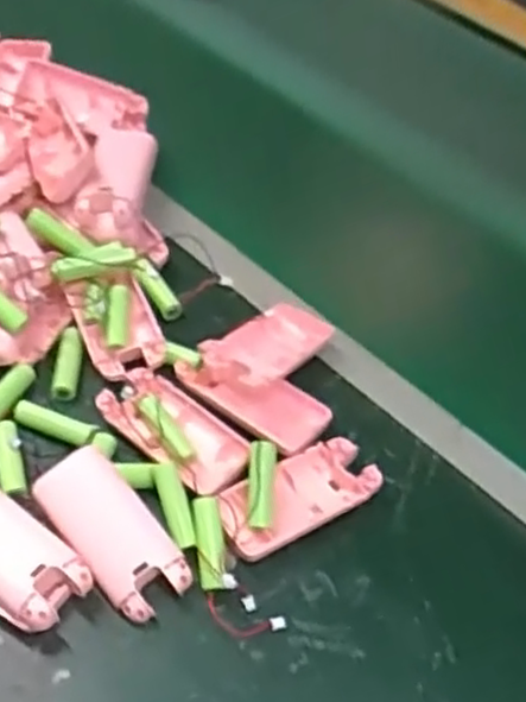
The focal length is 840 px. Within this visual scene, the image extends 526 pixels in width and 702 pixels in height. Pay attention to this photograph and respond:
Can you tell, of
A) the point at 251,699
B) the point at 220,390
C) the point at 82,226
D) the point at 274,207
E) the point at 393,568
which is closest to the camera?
the point at 251,699

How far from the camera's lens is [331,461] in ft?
1.599

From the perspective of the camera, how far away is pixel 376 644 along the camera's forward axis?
0.424 metres

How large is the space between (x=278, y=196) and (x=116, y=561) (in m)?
0.450

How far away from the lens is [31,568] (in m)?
0.404

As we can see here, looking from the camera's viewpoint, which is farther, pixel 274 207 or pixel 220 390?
pixel 274 207

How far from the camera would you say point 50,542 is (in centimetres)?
41.8

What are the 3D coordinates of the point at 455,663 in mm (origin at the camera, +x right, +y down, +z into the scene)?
(99, 160, 420)

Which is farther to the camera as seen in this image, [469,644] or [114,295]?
[114,295]

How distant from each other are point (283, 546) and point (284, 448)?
62mm

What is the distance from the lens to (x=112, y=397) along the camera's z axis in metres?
0.502

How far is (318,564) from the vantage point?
45.0 cm

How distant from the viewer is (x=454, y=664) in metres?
0.420

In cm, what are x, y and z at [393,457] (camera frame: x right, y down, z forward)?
(7.8, 6.4, 50.2)

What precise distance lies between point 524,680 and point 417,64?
23.38 inches

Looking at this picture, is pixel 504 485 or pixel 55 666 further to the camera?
pixel 504 485

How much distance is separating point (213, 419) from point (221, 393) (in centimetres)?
2.6

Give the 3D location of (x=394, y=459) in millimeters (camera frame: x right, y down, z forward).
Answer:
(79, 65, 502)

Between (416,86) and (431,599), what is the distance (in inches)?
20.88

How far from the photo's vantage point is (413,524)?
0.473 m

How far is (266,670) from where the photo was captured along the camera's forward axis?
0.408 metres

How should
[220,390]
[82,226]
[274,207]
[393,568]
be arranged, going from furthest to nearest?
[274,207], [82,226], [220,390], [393,568]

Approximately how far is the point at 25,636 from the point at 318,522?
0.545 feet
